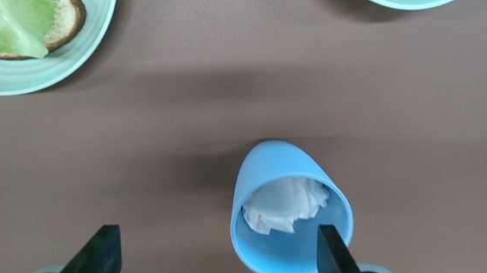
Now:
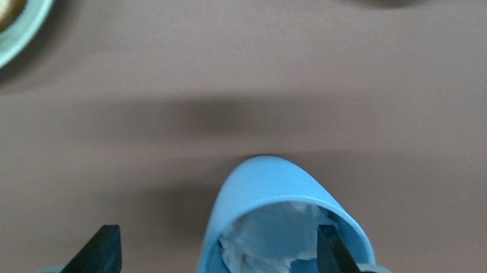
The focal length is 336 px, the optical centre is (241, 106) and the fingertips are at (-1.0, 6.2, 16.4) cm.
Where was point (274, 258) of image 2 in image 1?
[281, 217]
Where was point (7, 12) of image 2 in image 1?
[72, 29]
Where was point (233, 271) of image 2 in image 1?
[252, 226]
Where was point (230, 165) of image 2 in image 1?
[247, 146]
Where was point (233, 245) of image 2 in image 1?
[251, 208]
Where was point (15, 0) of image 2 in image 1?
[78, 19]
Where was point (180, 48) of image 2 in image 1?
[206, 55]
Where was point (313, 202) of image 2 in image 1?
[311, 177]
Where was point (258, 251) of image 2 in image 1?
[269, 211]
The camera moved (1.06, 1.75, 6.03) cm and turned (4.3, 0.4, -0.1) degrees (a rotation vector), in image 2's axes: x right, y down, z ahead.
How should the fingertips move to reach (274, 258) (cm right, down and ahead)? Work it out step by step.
In image 1: (281, 217)
Lens distortion: small, but the shift is too small to rely on once the turn is undone
Estimated depth ≈ 19.5 cm
Right of the camera ≈ 1.9 cm
Down from the camera ≈ 9.0 cm
From the fingertips = (right, down, depth) - fingertips = (1.9, 9.0, 19.5) - (-1.0, 6.2, 16.4) = (2.9, 2.8, 3.1) cm
Would the fingertips close on that exact spot? no
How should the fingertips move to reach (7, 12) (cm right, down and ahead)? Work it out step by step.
In image 1: (72, 29)
Lens distortion: small
With the camera's turn undone = (72, 29) rotated by (-4.3, -0.4, 0.1) degrees = (72, 55)
Disparity in x = 72 - 7 = 65 px
Pixels from centre = 72 - 241 = -169 px
Depth = (focal length · move right - pixels from centre · move ahead) / disparity = (336 · 1.06 - (-169) · 6.03) / 65 = (356.16 - (-1019.07)) / 65 = 1375.23 / 65 = 21.2 cm
Right of the camera ≈ -14.9 cm
Down from the camera ≈ -6.0 cm
From the fingertips = (right, down, depth) - fingertips = (-14.9, -6.0, 21.2) - (-1.0, 6.2, 16.4) = (-13.9, -12.2, 4.8) cm
Would the fingertips close on that exact spot? no
